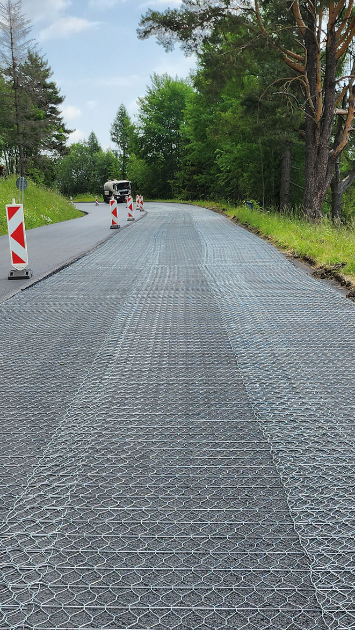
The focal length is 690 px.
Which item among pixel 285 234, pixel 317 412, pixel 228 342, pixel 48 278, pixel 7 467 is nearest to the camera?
pixel 7 467

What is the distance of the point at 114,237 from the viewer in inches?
793

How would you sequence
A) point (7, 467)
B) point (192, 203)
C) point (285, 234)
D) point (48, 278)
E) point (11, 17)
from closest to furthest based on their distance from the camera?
1. point (7, 467)
2. point (48, 278)
3. point (285, 234)
4. point (11, 17)
5. point (192, 203)

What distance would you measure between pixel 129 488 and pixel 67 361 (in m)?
2.65

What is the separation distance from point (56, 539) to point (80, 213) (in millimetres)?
36765

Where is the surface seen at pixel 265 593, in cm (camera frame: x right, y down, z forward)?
(34, 107, 253)

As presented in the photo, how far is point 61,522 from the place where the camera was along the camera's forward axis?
3.12 meters

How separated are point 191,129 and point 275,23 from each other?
36.4 m

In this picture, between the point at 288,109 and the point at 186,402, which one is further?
the point at 288,109

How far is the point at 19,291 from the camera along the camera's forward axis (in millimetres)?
9733

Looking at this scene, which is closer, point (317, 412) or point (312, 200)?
point (317, 412)

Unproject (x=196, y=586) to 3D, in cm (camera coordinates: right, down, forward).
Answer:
(7, 106, 258)

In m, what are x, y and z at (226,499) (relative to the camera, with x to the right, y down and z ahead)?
(0.25, 0.93, 3.37)

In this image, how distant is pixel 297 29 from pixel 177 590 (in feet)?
70.2

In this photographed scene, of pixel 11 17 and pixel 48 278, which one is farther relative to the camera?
pixel 11 17

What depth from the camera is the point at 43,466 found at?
3796mm

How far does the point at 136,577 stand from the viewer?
8.65 feet

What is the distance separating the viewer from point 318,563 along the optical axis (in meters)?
2.77

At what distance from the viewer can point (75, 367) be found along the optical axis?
583 cm

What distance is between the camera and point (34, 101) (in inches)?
1611

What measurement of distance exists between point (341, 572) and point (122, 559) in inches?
35.5

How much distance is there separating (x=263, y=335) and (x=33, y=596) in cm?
482

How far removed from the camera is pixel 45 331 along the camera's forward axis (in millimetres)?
7203
